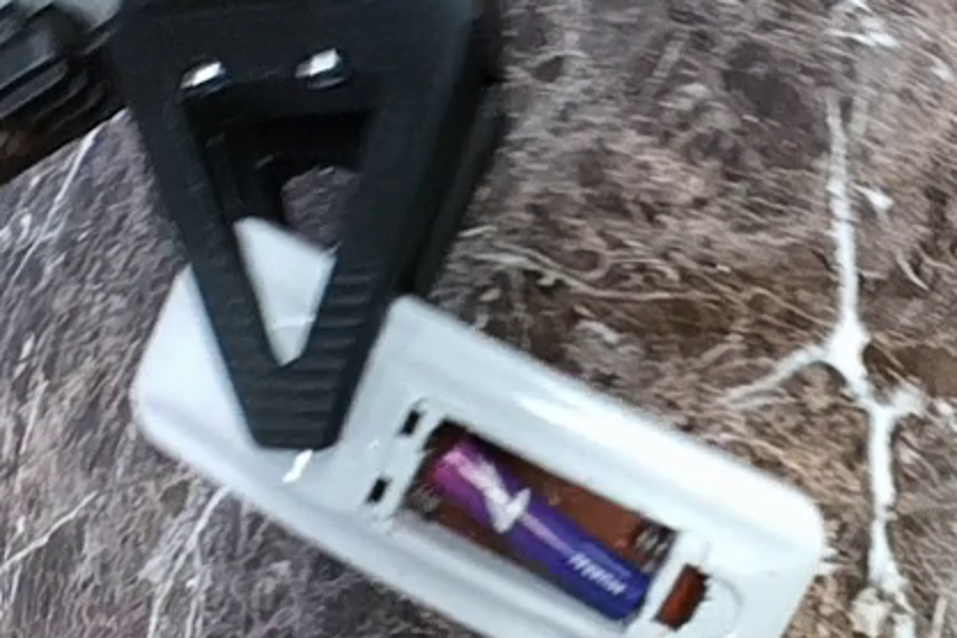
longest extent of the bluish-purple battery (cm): 4.3
